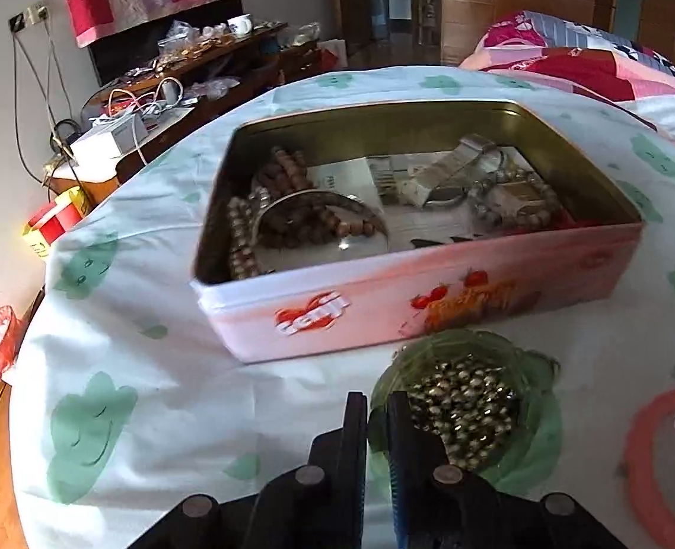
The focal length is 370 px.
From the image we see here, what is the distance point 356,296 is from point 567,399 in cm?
9.6

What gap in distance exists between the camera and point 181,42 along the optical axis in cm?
109.3

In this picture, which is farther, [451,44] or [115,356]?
[451,44]

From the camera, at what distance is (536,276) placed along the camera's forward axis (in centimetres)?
13.3

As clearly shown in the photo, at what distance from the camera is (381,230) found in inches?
7.67

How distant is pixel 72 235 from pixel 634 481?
1.236 feet

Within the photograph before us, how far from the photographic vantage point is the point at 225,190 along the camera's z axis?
182mm

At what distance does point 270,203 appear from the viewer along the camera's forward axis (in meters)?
0.197

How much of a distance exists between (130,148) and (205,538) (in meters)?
1.085

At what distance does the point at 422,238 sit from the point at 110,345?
16.9cm

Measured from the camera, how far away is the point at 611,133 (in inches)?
10.69

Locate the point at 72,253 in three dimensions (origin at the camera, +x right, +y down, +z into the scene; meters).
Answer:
(-0.189, -0.020, 0.209)

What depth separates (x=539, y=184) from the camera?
212mm

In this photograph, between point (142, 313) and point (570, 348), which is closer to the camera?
point (570, 348)

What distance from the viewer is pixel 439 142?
25.0 cm

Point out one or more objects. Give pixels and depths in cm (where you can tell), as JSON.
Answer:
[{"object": "pink bangle", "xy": [665, 492]}, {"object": "pink open tin", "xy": [429, 303], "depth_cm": 13.6}, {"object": "cluttered wooden desk", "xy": [181, 73], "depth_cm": 103.0}, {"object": "green glass bangle", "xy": [463, 405]}]

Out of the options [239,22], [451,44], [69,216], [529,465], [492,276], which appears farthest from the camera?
[451,44]

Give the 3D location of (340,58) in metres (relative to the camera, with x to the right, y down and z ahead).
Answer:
(-0.017, -1.678, 2.475)
